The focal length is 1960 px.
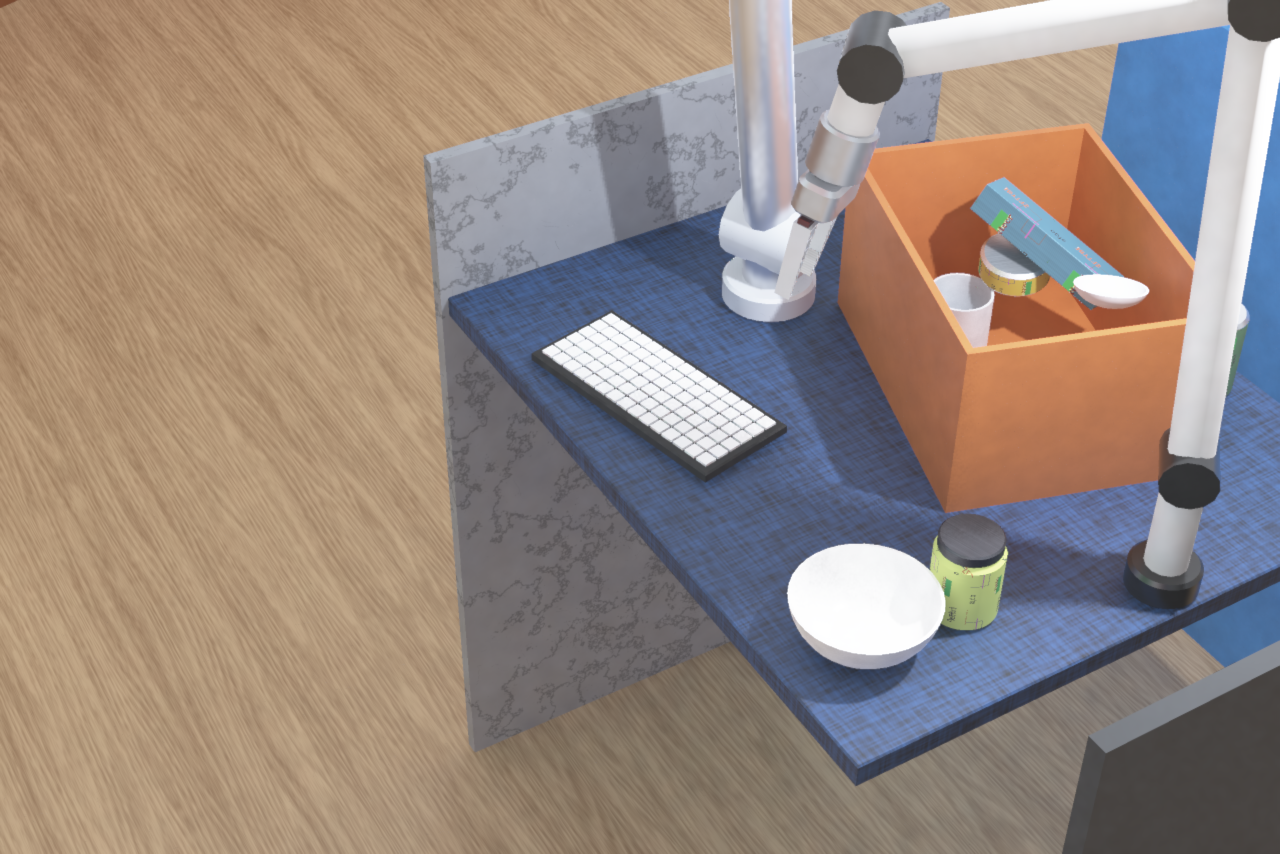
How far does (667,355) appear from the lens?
234.3 cm

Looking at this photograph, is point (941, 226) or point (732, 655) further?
point (732, 655)

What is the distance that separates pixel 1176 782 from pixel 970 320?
0.842 meters

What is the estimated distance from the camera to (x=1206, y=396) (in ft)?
6.164

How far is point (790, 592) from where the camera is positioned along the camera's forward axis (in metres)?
1.976

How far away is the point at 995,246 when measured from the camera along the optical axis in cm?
232.8

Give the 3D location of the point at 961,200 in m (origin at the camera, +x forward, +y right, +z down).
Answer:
(2.385, 0.391, -0.275)

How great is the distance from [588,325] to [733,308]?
0.184 m

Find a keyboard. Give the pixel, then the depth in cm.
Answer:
(659, 395), 228.5 cm

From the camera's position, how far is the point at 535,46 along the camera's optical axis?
4.692m

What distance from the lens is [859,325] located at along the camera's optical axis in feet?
7.796

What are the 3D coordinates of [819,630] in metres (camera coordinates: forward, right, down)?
(2.008, 0.184, 0.208)

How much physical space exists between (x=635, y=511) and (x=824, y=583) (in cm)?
24.2

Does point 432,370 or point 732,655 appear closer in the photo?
point 732,655

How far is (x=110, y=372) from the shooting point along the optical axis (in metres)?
3.721

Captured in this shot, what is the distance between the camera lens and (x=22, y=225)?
4.099 m

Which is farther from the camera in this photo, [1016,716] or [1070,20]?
[1016,716]

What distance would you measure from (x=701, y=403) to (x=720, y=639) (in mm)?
971
